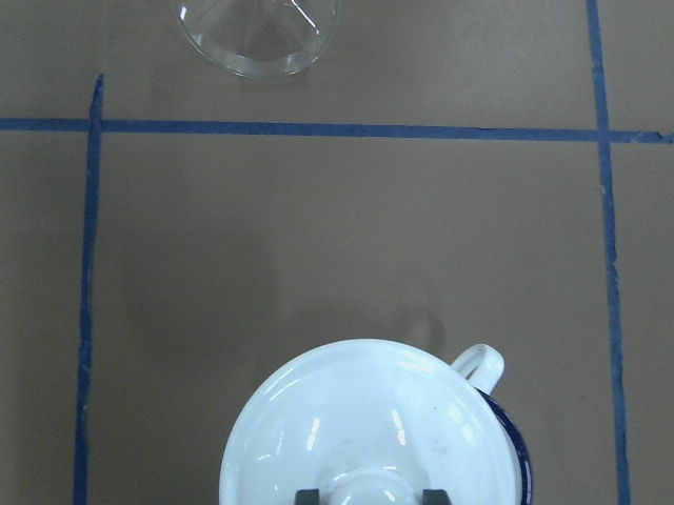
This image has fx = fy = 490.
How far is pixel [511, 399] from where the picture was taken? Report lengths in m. 0.372 m
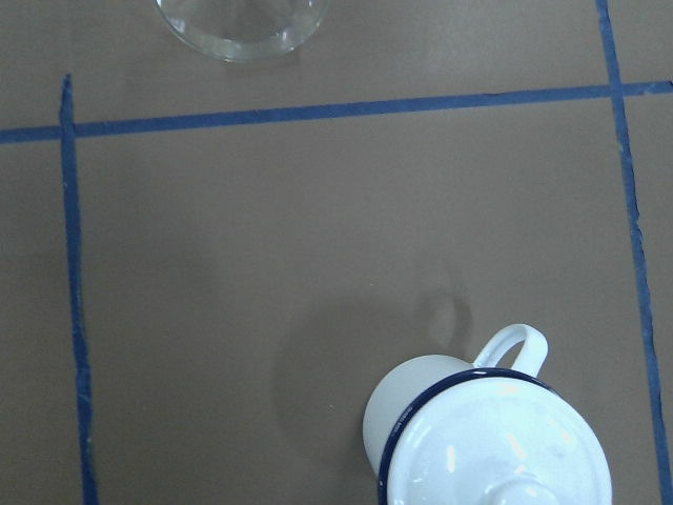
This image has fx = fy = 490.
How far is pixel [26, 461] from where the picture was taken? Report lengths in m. 0.319 m
